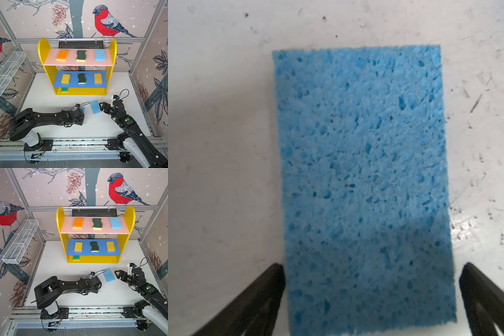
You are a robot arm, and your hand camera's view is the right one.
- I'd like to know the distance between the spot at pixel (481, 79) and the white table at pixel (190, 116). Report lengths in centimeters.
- I get 15.3 centimeters.
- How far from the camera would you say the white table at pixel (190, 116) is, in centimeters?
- The depth is 11.0 centimeters.
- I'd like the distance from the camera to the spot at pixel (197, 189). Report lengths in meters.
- It's 0.110 meters away.
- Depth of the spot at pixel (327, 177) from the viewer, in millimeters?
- 86 millimeters or so.
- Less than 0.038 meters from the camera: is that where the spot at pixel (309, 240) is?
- no
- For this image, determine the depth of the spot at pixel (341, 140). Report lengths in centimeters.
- Maybe 8.7 centimeters.
